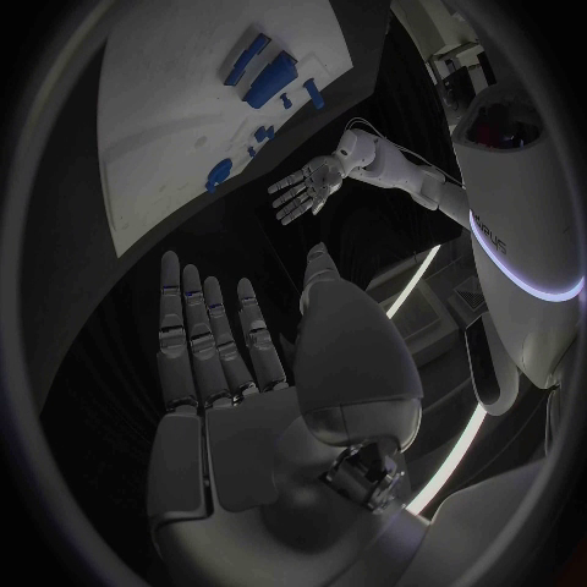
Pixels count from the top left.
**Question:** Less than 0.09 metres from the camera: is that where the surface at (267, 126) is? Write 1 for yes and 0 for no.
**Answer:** 0

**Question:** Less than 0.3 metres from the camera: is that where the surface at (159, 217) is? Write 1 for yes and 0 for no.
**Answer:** 1

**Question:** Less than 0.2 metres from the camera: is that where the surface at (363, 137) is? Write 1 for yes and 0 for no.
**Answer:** 0

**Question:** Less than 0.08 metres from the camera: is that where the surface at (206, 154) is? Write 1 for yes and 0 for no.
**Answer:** 0

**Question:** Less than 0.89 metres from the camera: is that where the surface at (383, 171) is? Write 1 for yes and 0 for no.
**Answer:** 1

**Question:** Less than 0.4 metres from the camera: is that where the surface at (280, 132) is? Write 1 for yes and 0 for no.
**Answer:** 1

